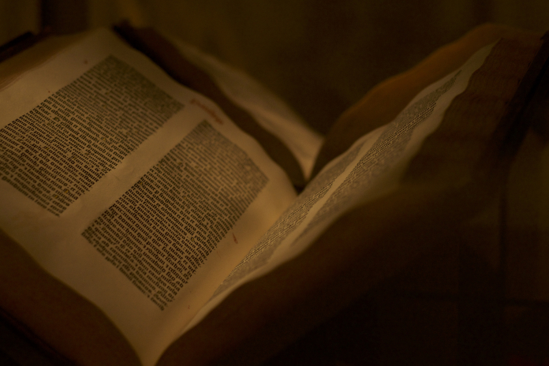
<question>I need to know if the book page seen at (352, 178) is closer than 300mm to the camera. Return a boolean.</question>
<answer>False</answer>
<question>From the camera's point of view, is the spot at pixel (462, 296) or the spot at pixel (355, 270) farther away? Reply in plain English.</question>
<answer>It's the spot at pixel (462, 296).</answer>
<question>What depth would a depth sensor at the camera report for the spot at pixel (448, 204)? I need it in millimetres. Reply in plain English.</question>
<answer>About 404mm.</answer>
